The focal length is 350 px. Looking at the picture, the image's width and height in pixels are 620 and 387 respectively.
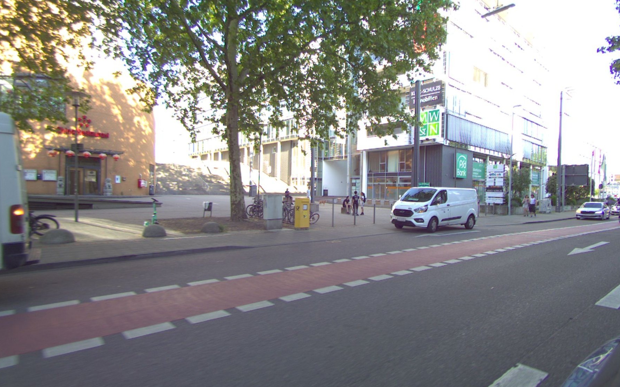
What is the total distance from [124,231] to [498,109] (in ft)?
151

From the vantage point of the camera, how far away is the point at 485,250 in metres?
9.78

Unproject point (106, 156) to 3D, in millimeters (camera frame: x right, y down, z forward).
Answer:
(-17692, -3145, 30162)

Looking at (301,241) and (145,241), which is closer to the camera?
(145,241)

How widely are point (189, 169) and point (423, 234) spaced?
46.4 metres

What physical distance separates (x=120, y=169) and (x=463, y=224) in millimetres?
28725

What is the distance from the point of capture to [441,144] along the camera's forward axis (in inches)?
1423

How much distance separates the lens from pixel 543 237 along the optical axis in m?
13.0

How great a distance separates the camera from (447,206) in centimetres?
1556

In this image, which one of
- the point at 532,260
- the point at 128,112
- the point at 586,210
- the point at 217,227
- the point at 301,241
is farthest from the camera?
the point at 128,112

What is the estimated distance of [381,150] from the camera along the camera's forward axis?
4284 centimetres

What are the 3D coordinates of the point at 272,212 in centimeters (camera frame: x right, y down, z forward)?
(-154, 73, 1409)

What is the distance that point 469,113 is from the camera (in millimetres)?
39126

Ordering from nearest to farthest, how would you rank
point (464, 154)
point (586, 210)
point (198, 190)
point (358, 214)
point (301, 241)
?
point (301, 241)
point (358, 214)
point (586, 210)
point (464, 154)
point (198, 190)

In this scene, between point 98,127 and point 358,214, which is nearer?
point 358,214

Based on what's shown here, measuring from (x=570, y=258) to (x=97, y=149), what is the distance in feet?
107

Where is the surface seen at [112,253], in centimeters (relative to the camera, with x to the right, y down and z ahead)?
(-466, 137, 817)

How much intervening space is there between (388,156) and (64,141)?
32422 millimetres

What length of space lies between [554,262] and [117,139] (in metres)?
33.1

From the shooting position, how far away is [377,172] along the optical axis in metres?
42.8

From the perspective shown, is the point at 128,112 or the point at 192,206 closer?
the point at 192,206

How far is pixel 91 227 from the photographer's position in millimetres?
12896

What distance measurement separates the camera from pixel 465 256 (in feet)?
28.6
